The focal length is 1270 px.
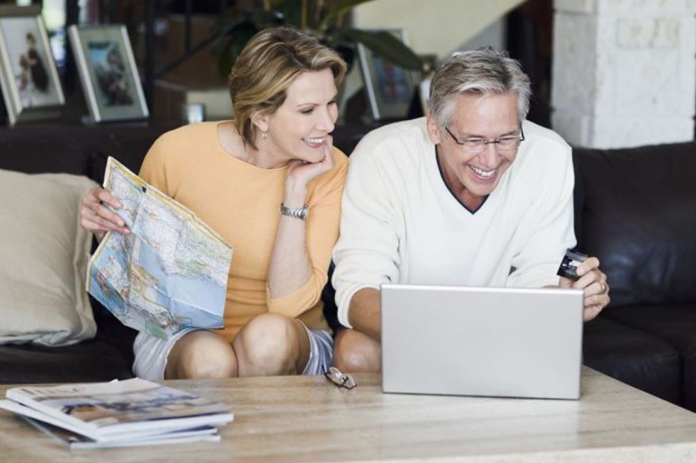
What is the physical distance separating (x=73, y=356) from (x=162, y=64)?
14.0 ft

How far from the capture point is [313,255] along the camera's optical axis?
2.78 metres

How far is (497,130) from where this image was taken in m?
2.48

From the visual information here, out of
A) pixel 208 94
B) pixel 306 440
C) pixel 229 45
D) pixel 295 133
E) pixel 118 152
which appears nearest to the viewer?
pixel 306 440

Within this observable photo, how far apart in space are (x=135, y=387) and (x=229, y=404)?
0.16 metres

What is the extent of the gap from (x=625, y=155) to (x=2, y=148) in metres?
1.71

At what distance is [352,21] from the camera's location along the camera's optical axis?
505 centimetres

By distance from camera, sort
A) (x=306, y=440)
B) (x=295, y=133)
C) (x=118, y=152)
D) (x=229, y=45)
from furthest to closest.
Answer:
(x=229, y=45) → (x=118, y=152) → (x=295, y=133) → (x=306, y=440)

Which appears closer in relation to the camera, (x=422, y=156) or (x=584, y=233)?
(x=422, y=156)

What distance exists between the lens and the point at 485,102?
2.47 metres

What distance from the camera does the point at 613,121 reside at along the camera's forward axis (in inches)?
166

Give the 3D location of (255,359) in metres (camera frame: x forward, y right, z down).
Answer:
(2.56, -0.19, 0.26)

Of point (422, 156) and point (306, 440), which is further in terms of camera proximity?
point (422, 156)

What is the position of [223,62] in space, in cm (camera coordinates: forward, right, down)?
(419, -41, -56)

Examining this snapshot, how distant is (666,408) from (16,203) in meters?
1.66

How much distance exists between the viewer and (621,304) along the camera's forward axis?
348 centimetres

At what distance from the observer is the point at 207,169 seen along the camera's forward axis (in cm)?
280

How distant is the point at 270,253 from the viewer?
2.80 meters

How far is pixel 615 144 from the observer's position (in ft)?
13.9

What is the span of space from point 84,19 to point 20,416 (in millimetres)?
5656

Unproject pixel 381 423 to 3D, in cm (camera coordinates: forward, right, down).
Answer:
(204, 5, 31)

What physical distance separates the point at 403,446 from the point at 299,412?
0.24 meters
